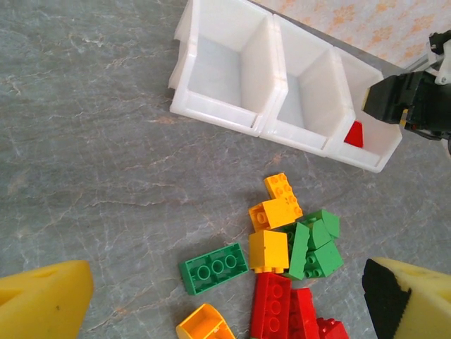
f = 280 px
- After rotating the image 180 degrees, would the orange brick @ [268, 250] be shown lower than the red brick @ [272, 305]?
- Yes
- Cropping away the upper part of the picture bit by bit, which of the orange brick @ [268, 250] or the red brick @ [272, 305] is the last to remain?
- The red brick
